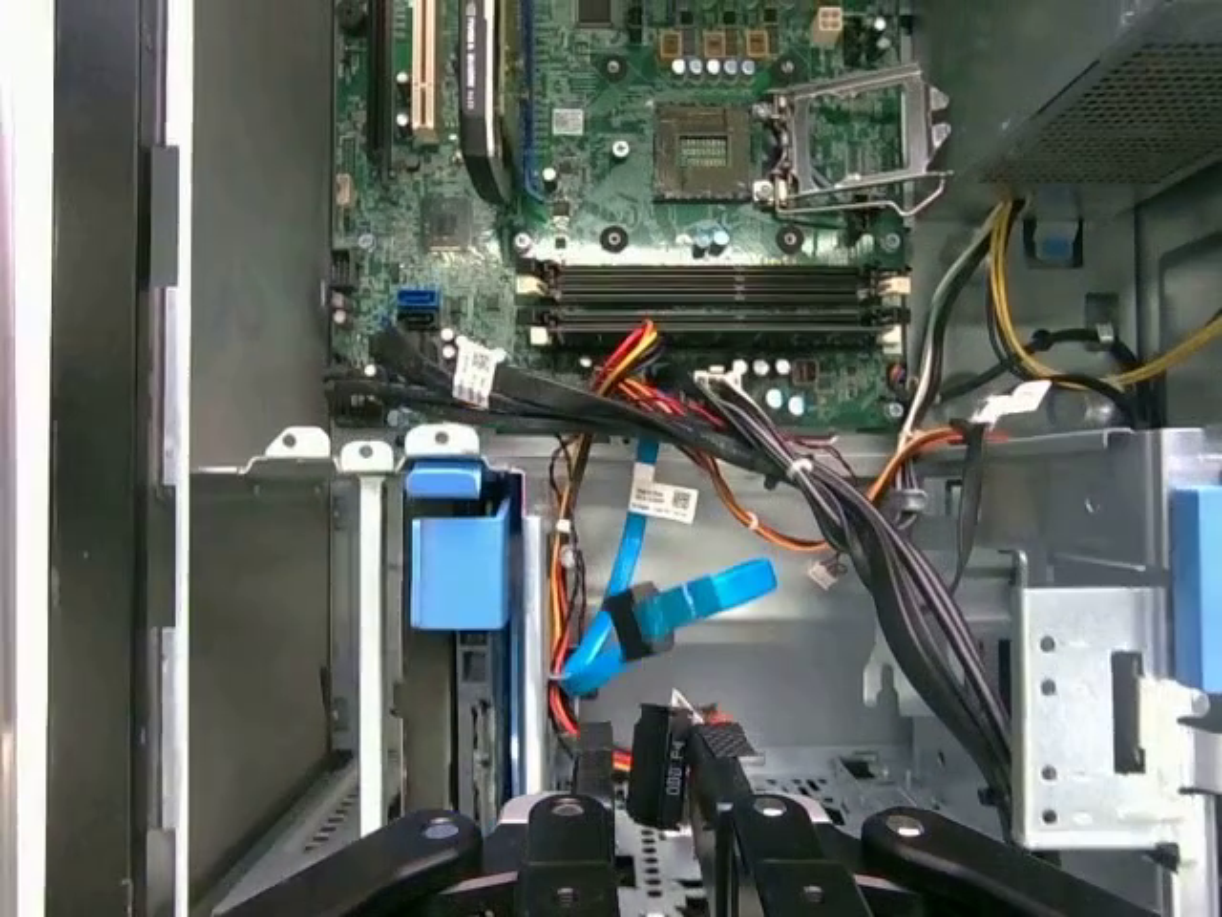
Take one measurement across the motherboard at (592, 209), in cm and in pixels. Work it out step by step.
Real size ≈ 24.0 cm
Opposite edges: (335, 203), (904, 218)
Size in the image = √((904 - 335)² + (218 - 203)²) = 569 px
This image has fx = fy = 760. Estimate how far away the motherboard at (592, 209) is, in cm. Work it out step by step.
Distance = focal length · real size / size in the image = 760 · 24.0 / 569 = 32.1 cm
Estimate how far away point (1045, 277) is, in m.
0.331
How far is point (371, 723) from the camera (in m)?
0.180
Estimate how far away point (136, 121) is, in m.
0.163
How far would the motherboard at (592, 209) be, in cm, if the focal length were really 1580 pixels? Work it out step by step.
Distance = focal length · real size / size in the image = 1580 · 24.0 / 569 = 66.6 cm
